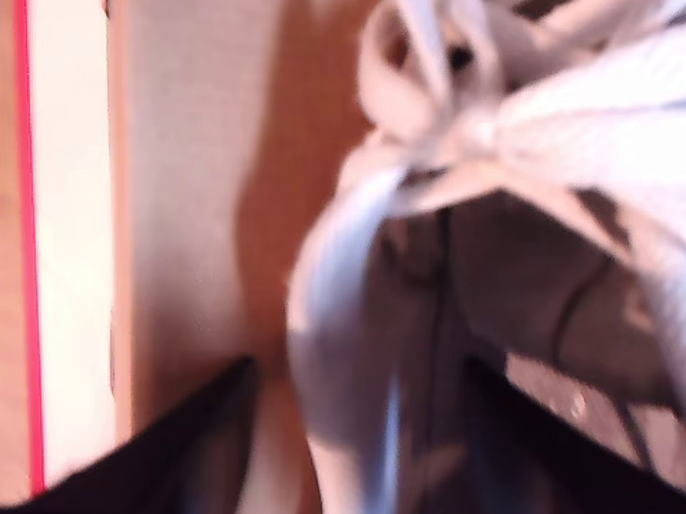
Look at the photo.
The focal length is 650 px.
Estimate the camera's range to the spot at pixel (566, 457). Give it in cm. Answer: approx. 9.1 centimeters
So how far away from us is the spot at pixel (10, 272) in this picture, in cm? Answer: approx. 40.8 centimeters
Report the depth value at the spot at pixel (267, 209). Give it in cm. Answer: approx. 13.0 centimeters
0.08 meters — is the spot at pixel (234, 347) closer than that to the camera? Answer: no
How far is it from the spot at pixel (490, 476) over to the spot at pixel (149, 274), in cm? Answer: approx. 6.9 centimeters
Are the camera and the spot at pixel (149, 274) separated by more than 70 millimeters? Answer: yes
